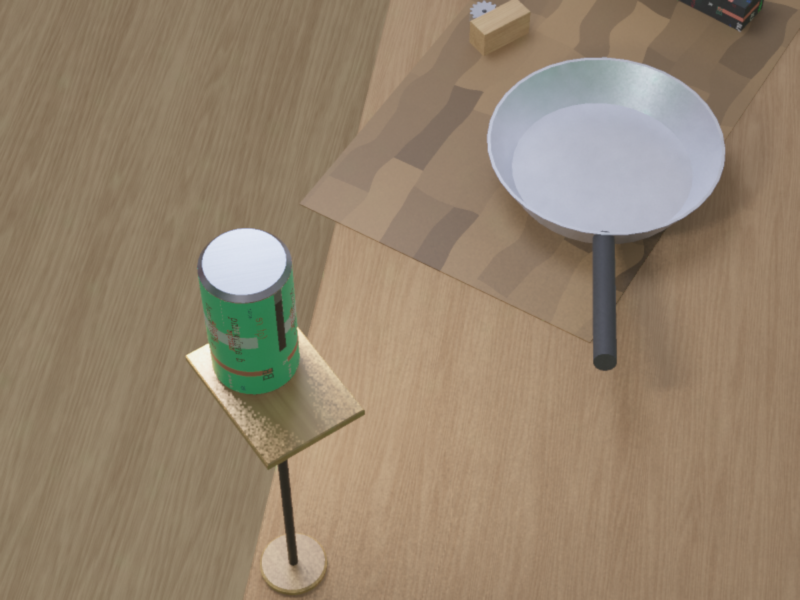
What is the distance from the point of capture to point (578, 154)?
70.90 inches

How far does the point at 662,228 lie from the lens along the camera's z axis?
1.705 meters

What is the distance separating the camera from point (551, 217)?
5.742 ft

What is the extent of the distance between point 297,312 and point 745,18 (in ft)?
3.683

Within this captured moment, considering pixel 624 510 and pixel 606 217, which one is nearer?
pixel 624 510

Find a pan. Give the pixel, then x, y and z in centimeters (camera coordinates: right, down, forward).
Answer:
[605, 161], at (21.3, -14.3, 179.5)

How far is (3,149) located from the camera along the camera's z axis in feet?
9.972

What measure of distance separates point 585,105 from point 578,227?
16.8 cm

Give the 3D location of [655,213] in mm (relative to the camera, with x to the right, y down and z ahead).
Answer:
(258, -87, 1753)

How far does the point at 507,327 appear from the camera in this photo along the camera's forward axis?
167.6 centimetres

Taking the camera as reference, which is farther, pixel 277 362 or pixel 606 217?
pixel 606 217

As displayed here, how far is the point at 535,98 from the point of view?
5.974ft

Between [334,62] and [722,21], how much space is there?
1339mm

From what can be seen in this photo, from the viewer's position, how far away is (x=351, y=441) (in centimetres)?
159.9

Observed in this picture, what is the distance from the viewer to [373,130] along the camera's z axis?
1827 millimetres

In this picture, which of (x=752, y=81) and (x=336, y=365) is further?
(x=752, y=81)

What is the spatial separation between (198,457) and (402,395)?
1089 millimetres

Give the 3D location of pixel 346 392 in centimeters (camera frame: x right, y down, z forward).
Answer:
(-4.0, 6.9, 128.6)
